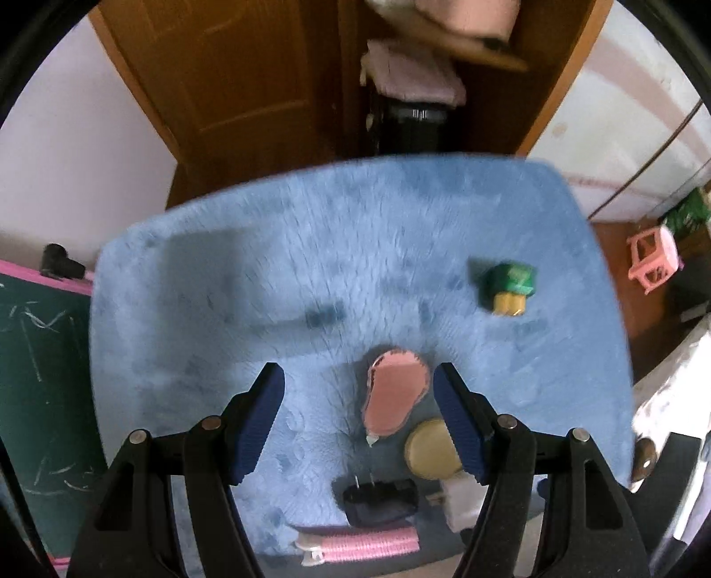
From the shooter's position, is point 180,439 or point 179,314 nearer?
point 180,439

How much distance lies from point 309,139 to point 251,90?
0.382 metres

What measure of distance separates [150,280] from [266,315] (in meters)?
0.151

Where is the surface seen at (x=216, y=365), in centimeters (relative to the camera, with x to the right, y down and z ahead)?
(-12.3, 6.0, 21.3)

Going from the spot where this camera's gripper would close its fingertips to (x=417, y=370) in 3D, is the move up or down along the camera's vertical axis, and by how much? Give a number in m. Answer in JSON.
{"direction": "down", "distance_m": 0.020}

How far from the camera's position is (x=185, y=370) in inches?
8.30

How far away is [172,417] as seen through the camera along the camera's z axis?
0.650 feet

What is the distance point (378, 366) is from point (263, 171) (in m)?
1.145

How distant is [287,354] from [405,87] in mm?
756

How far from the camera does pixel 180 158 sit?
100.2cm

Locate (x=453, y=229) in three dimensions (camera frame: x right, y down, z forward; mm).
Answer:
(93, -66, 245)

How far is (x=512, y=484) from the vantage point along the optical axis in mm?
46

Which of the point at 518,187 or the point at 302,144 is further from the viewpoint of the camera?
the point at 302,144

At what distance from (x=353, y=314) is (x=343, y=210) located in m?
0.100

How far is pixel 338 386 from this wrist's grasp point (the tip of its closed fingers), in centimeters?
8.7

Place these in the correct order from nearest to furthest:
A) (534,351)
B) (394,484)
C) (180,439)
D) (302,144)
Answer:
(180,439), (394,484), (534,351), (302,144)

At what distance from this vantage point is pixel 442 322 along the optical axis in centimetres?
22.2

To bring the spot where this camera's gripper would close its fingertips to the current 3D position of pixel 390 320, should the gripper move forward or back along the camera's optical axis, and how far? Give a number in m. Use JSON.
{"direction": "forward", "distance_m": 0.093}

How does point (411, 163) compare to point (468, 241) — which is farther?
point (411, 163)

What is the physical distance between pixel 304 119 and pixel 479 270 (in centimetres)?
114.9

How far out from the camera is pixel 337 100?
944mm

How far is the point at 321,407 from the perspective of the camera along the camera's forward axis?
0.671 ft

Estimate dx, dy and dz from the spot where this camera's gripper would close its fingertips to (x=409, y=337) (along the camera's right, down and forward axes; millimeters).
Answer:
(43, -3, 89)

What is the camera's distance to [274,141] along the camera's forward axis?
3.619 ft

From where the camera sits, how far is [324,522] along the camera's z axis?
0.175 meters

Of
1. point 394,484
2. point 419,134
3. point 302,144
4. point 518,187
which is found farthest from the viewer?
point 302,144

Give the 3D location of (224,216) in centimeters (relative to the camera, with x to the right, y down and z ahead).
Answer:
(-13.7, -8.4, 25.2)
